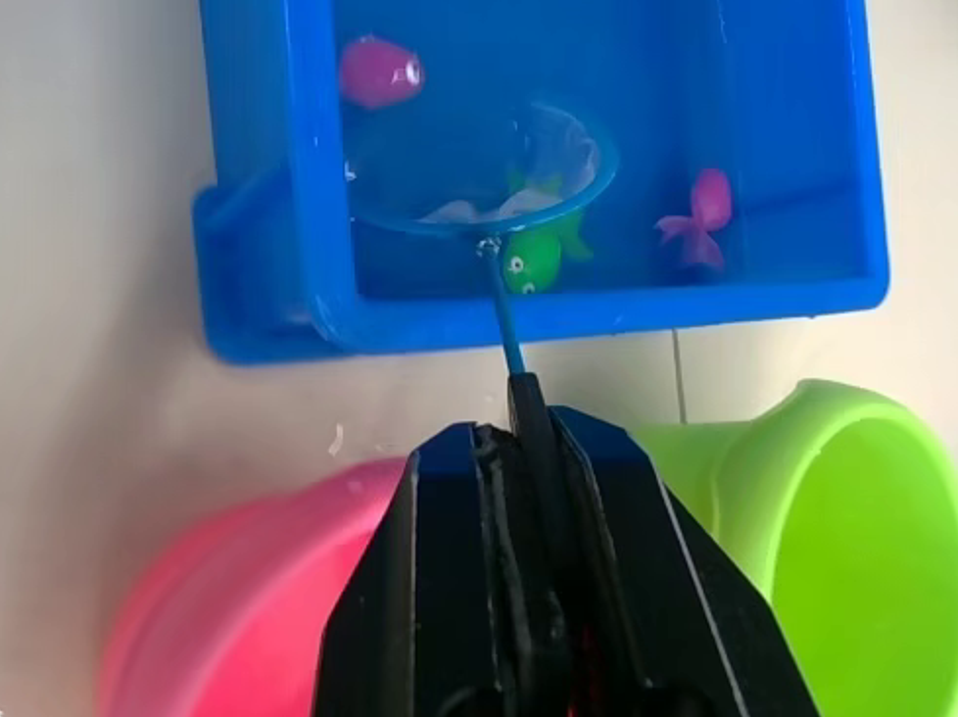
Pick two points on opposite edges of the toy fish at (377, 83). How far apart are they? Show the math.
Real size ≈ 1.9 cm
Edge pixels: (368, 109), (392, 43)
Size in pixels = √((392 - 368)² + (109 - 43)²) = 70 px
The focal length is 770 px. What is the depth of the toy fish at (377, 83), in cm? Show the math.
Depth = focal length × real size / size in pixels = 770 × 1.9 / 70 = 20.9 cm
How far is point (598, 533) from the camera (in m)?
0.067
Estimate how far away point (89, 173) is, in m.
0.192
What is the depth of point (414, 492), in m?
0.073
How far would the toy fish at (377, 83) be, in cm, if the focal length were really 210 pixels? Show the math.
Depth = focal length × real size / size in pixels = 210 × 1.9 / 70 = 5.7 cm
